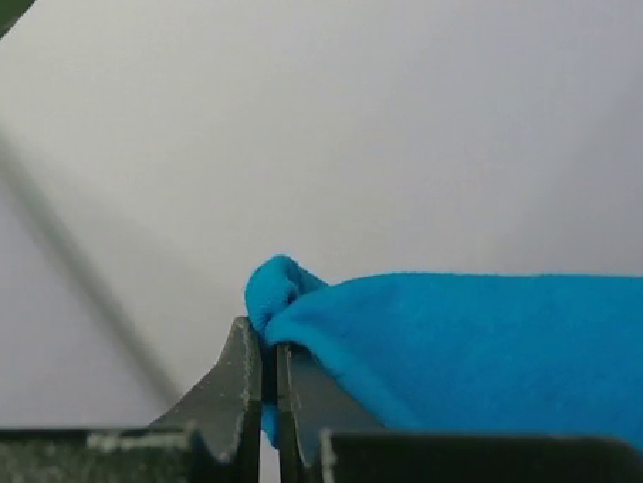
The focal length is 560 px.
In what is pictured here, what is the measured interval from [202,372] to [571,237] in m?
0.528

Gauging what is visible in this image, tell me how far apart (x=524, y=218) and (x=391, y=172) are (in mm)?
121

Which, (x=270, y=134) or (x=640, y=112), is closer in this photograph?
(x=640, y=112)

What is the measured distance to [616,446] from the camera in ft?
0.112

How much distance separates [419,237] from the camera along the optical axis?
54.1cm

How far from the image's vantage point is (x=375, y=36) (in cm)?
46.2

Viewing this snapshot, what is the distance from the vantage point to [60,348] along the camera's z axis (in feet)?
2.690

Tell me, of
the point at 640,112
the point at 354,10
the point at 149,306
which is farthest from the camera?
the point at 149,306

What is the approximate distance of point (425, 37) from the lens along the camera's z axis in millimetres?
449

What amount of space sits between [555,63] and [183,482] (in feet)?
1.489

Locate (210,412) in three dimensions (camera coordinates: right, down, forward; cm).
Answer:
(-1.7, 2.6, 8.4)

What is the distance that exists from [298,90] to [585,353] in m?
0.390

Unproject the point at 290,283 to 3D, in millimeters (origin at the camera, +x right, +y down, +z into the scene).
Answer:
(-8, 11, 144)

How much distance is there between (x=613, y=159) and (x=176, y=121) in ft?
1.327

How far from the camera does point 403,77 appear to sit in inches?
18.50

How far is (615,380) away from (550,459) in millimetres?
162

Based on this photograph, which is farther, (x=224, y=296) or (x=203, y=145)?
(x=224, y=296)

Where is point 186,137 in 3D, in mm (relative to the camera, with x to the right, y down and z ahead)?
(-144, -111, 584)

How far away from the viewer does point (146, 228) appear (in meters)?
0.681

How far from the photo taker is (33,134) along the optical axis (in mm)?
674

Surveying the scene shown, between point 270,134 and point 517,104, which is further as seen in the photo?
point 270,134

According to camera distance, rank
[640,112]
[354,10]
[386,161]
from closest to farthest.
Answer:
[640,112]
[354,10]
[386,161]

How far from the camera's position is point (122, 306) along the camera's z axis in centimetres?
78.6
